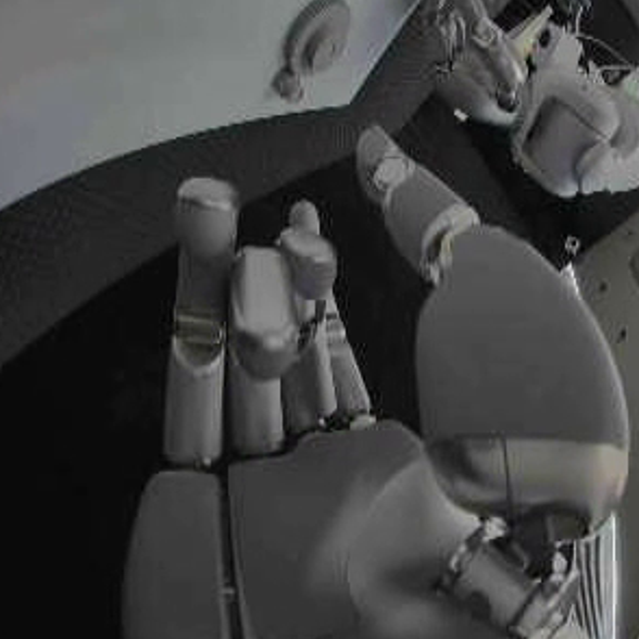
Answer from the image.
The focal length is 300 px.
Query: Which is the more faraway one, pixel (x=381, y=114) or pixel (x=285, y=64)?
(a) pixel (x=285, y=64)
(b) pixel (x=381, y=114)
Result: (b) pixel (x=381, y=114)
Query: Which is the more faraway one, pixel (x=174, y=81) or pixel (x=153, y=198)?
(a) pixel (x=153, y=198)
(b) pixel (x=174, y=81)
Result: (a) pixel (x=153, y=198)
Query: Which is the more faraway one, pixel (x=124, y=153) or pixel (x=194, y=168)?
(a) pixel (x=194, y=168)
(b) pixel (x=124, y=153)
Result: (a) pixel (x=194, y=168)
Query: Please report the distance between the lens and pixel (x=203, y=24).
(a) 6.6cm
(b) 3.7cm
(c) 11.8cm
(d) 21.0cm
Result: (c) 11.8cm
